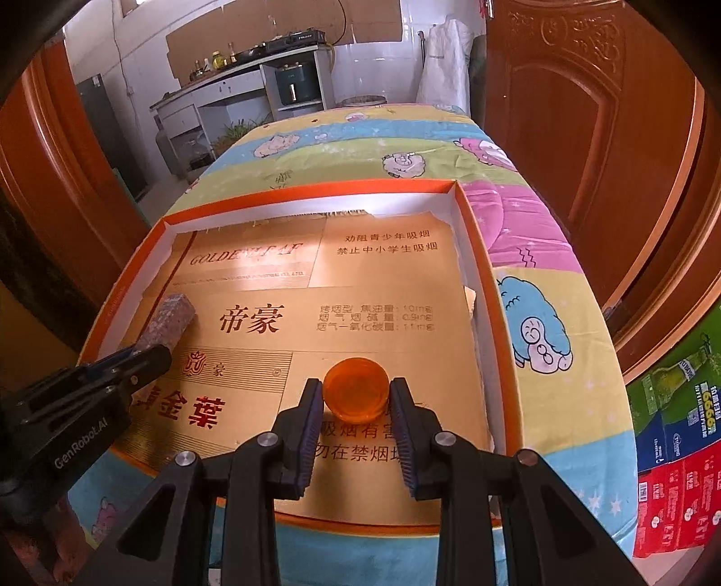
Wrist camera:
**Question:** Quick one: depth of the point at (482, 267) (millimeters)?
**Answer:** about 148mm

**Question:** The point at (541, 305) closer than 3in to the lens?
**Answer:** no

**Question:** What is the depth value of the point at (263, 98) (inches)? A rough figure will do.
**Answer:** about 53in

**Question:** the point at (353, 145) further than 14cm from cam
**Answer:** yes

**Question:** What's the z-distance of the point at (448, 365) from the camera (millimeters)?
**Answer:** about 139mm

